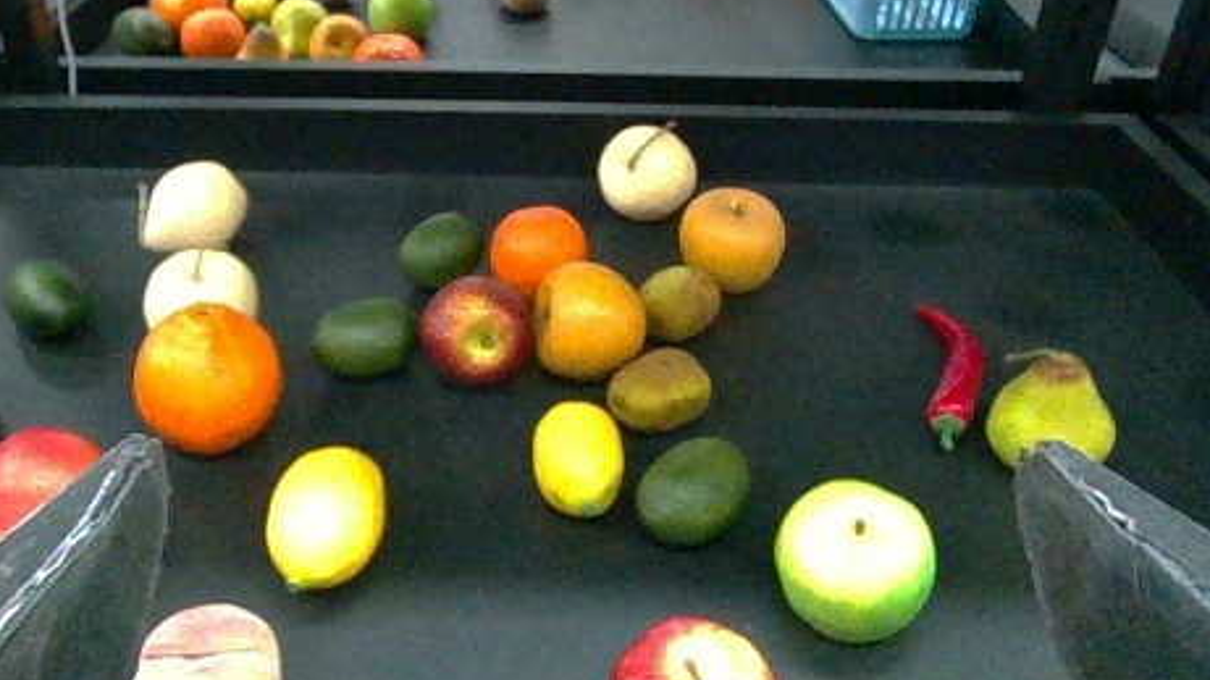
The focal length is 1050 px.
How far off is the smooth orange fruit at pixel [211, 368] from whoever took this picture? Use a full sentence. The z-distance from the camera to the smooth orange fruit at pixel [211, 368] is 0.675 m.
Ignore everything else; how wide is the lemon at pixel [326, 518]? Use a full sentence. The true width of the lemon at pixel [326, 518] is 0.067 m.
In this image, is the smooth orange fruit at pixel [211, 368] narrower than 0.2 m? yes
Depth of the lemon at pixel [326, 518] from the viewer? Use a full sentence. From the lens, the lemon at pixel [326, 518] is about 0.600 m away.
